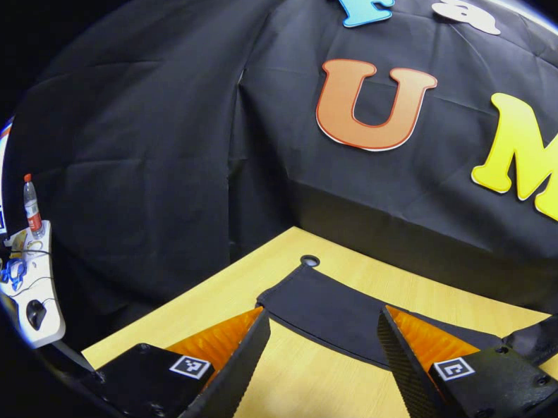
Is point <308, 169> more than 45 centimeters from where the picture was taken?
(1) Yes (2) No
(1) Yes

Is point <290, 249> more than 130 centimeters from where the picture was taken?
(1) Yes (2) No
(2) No

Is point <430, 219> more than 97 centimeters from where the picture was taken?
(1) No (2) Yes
(1) No

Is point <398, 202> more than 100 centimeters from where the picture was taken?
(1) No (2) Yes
(1) No

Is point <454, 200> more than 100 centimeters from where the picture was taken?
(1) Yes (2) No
(2) No

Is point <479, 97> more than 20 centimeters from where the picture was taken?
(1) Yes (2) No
(1) Yes

